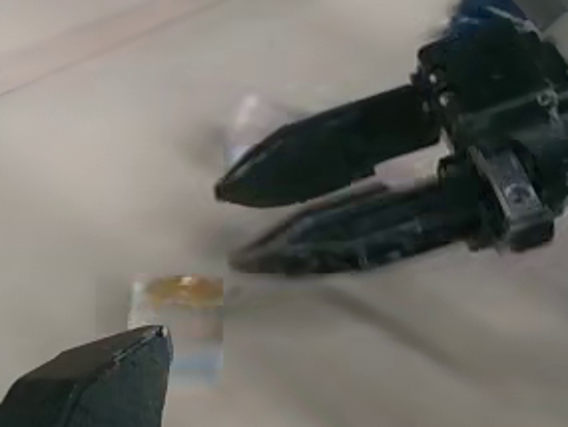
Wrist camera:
Q: Say which is nearer to the lens: point <361, 400> or point <68, 98>.
(A) point <68, 98> (B) point <361, 400>
A: B
Q: Say which is nearer to the lens: point <391, 306> or point <515, 154>.
(A) point <391, 306> (B) point <515, 154>
A: B
Q: Say which is nearer to the lens: the coin at <184, 290> or point <182, 62>.
(A) point <182, 62> (B) the coin at <184, 290>
A: B
Q: How far is point <301, 326> from me, looking through this camera?
(A) 27 cm (B) 6 cm (C) 12 cm (D) 3 cm
A: A
